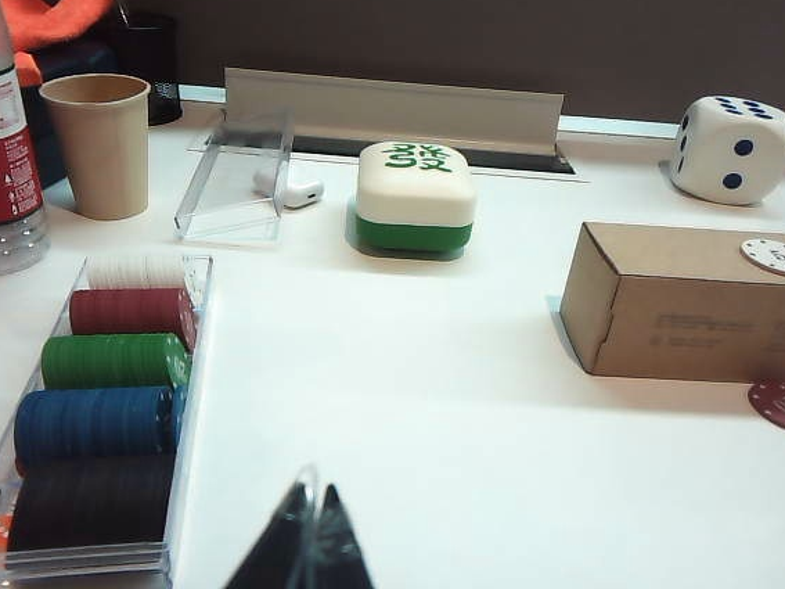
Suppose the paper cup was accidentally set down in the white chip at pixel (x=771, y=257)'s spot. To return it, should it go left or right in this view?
left
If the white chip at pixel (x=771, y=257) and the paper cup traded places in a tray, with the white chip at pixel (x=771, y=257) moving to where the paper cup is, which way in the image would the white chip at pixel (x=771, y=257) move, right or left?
left
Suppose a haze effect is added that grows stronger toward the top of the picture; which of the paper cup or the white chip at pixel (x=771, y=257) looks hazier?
the paper cup
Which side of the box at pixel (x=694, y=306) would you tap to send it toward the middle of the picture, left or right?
right
